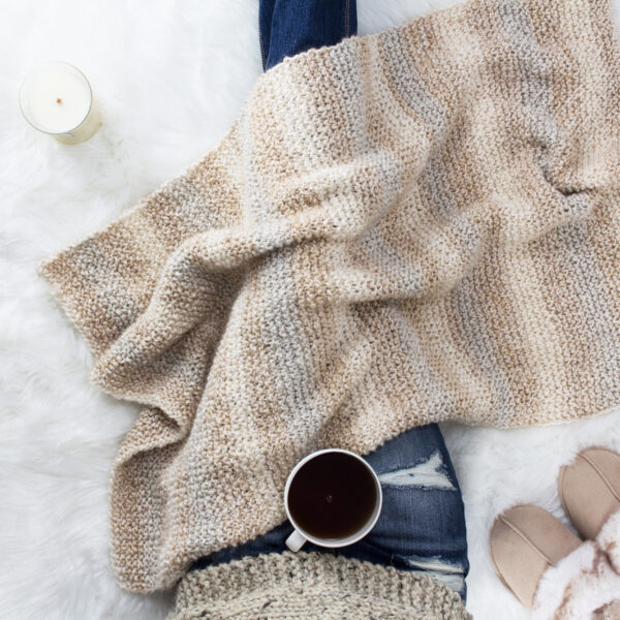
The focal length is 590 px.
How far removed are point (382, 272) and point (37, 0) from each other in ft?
2.03

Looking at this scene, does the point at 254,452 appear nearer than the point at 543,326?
Yes

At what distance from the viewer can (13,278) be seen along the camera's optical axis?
79 cm

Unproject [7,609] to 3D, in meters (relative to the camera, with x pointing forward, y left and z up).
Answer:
(0.72, 0.37, -0.36)

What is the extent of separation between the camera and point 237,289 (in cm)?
81

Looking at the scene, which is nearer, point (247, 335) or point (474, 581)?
point (247, 335)

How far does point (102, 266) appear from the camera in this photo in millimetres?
811

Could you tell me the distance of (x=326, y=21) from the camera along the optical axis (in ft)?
2.66

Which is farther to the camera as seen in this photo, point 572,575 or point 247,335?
point 572,575

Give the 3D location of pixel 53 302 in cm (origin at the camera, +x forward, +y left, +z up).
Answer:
(80, 35, 1)

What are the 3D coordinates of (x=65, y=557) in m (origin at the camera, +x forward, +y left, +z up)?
(0.76, 0.31, -0.32)

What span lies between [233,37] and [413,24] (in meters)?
0.26

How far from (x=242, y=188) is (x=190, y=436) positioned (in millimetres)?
336

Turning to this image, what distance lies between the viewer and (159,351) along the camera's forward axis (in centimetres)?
78

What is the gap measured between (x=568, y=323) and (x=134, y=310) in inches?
24.5

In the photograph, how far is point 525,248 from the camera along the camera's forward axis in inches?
34.3

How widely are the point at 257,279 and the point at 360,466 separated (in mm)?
260

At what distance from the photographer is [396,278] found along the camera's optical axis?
78 centimetres

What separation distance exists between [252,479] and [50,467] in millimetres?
268

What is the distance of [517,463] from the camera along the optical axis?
0.88 metres

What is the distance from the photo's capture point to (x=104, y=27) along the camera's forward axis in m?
0.84
